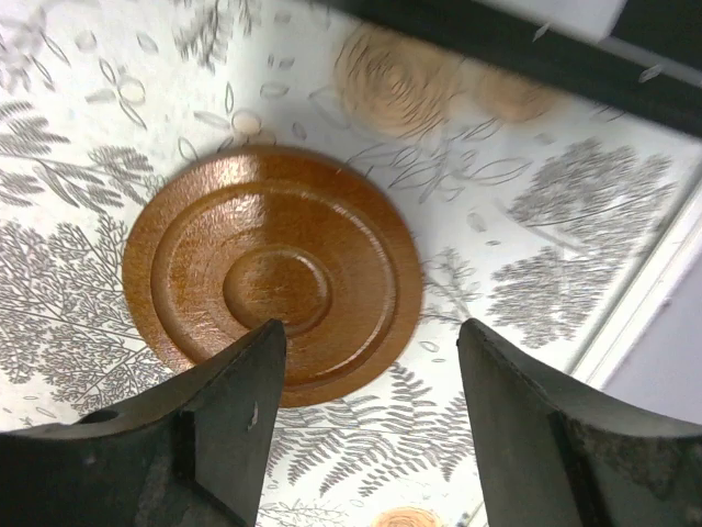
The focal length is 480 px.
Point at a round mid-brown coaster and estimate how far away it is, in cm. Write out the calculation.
Location: (271, 238)
Edges: (135, 225), (417, 319)
Size in pixels = sqrt((417 - 135)^2 + (319 - 225)^2) = 297 px
Actual size ≈ 11.1 cm
Depth = focal length * actual size / size in pixels = 480 * 11.1 / 297 = 17.9 cm
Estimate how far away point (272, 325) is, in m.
0.136
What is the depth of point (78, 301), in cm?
18.6
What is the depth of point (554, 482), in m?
0.070
